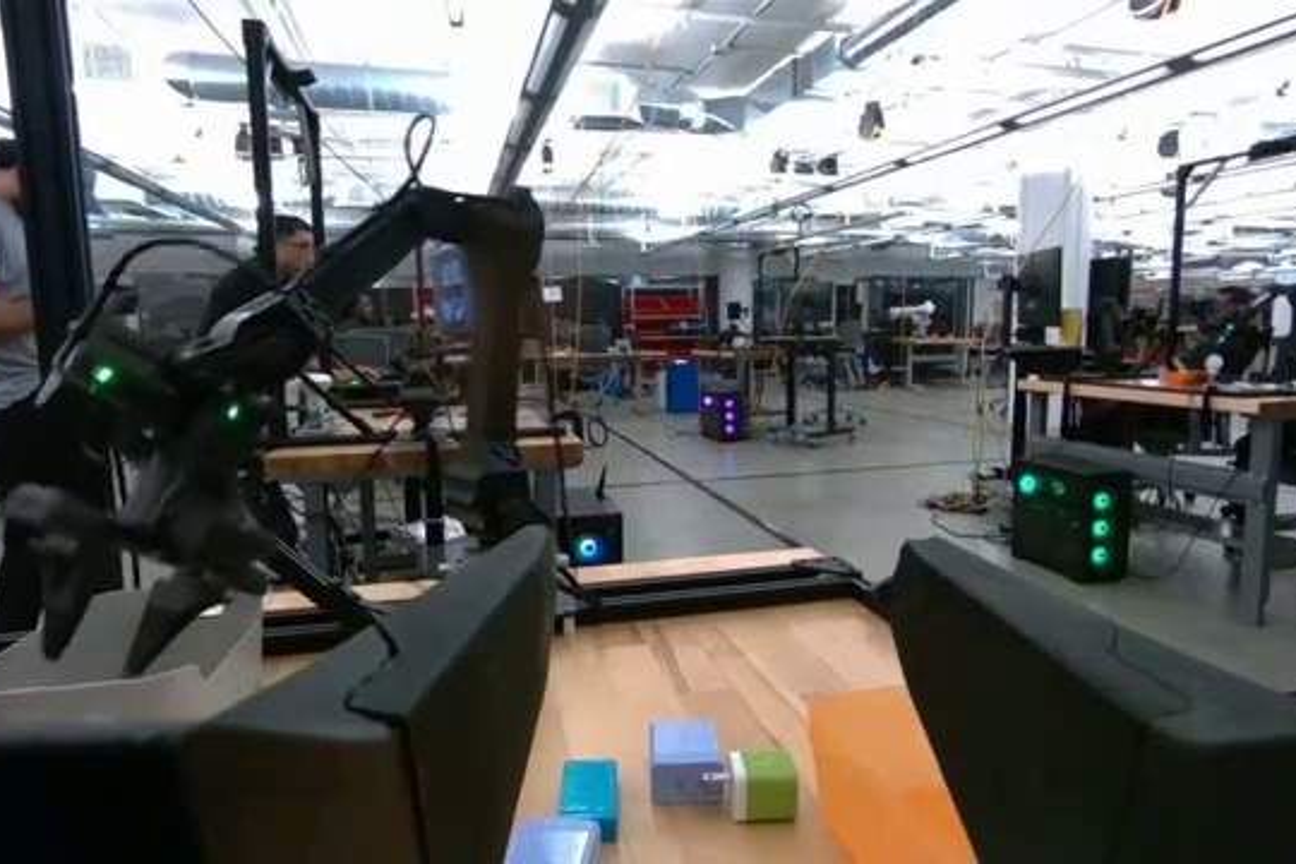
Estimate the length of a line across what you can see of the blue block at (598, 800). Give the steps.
Physical size ≈ 3.6 cm
Endpoints: (560, 800), (620, 800)
Size in pixels = 620 - 560 = 60 px
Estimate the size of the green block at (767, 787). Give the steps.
Physical size ≈ 4.0 cm
Endpoints: (730, 787), (798, 787)
Size in pixels = 798 - 730 = 68 px
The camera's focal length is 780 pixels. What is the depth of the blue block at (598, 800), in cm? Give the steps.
Depth = focal length * physical size / size in pixels = 780 * 3.6 / 60 = 46.8 cm
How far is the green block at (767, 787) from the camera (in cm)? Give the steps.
Depth = focal length * physical size / size in pixels = 780 * 4.0 / 68 = 45.9 cm
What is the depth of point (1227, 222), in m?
3.521
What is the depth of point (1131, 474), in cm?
330.3
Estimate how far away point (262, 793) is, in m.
0.041
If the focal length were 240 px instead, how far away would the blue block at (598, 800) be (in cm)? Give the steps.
Depth = focal length * physical size / size in pixels = 240 * 3.6 / 60 = 14.4 cm
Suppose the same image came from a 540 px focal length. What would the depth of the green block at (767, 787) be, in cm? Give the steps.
Depth = focal length * physical size / size in pixels = 540 * 4.0 / 68 = 31.8 cm
